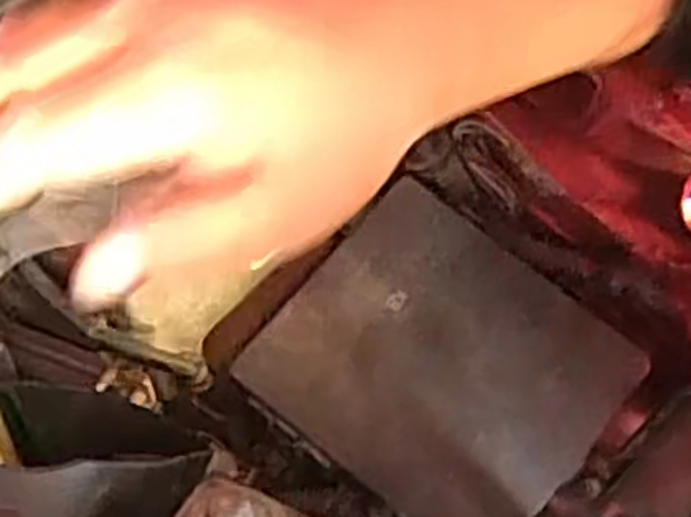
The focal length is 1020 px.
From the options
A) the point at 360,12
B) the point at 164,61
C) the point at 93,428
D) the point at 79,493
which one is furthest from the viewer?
the point at 93,428

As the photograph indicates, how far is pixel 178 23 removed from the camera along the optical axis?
30.8cm

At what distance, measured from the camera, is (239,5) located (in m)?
0.324

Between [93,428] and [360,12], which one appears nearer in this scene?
[360,12]

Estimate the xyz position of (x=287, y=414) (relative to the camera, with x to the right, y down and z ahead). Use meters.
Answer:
(-0.029, 0.078, 0.502)

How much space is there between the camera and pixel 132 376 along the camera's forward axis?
50.8 centimetres

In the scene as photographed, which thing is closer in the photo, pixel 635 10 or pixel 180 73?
pixel 180 73

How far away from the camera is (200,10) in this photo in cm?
31.3

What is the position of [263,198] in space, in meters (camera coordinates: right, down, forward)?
(-0.026, -0.018, 0.320)

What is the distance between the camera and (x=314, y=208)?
1.082 ft

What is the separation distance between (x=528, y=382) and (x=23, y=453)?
248mm

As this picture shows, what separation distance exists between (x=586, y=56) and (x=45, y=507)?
260 millimetres

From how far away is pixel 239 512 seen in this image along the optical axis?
0.356 meters

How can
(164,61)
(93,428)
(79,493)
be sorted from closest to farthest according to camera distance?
(164,61) < (79,493) < (93,428)

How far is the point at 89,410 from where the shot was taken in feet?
1.568

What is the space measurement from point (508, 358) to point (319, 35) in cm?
24.2

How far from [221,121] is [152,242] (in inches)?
1.74

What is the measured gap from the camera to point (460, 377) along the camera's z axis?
20.09 inches

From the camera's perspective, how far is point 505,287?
0.531 metres

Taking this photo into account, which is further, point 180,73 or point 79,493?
point 79,493

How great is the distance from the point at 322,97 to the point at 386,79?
0.98 inches

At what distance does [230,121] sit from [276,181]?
2.4 centimetres

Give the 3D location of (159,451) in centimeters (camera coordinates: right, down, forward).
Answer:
(-9.1, 9.5, 49.0)
